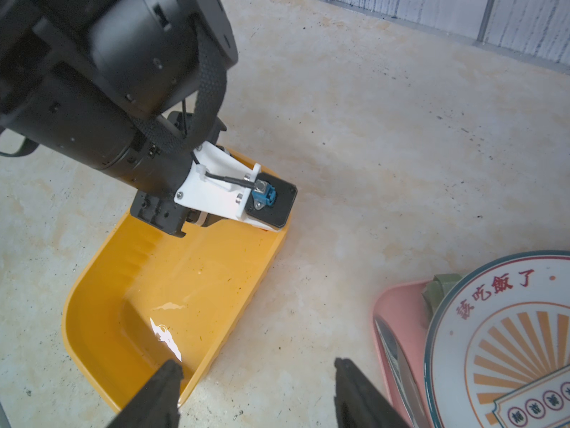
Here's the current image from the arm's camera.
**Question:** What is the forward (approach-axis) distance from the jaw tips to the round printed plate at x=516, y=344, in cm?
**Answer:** 7.6 cm.

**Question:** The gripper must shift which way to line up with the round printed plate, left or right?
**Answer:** Right.

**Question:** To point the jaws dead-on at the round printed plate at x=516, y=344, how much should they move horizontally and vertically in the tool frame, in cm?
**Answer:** Right by 21.3 cm, down by 8.1 cm.

